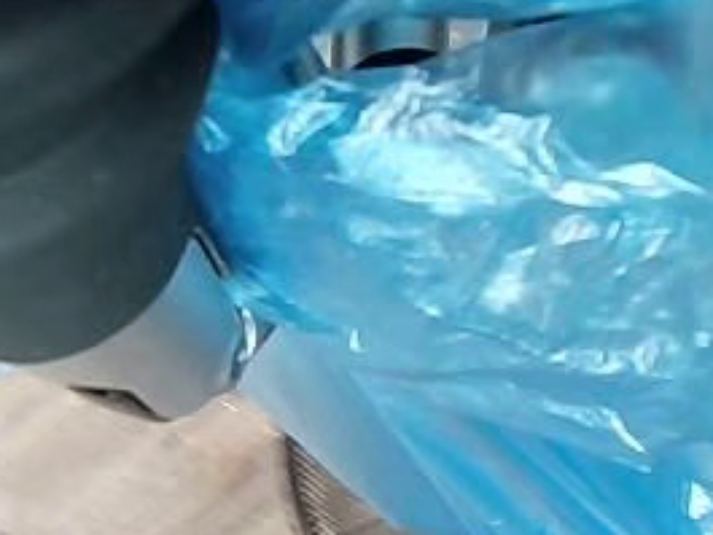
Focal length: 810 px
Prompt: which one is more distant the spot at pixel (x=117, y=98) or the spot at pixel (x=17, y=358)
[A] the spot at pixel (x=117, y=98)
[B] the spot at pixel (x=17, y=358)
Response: B

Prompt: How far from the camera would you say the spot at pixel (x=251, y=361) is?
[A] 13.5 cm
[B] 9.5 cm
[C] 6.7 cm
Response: A

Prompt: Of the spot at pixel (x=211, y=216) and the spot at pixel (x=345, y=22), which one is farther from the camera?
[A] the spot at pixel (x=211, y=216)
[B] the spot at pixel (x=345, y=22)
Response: A

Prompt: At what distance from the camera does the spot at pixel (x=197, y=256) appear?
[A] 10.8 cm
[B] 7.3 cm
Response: A

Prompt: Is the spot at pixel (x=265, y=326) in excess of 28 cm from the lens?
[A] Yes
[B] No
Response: B

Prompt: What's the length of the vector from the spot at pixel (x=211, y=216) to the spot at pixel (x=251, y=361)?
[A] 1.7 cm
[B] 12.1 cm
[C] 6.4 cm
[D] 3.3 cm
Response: D

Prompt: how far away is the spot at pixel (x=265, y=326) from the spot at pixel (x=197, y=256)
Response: 2.2 cm.

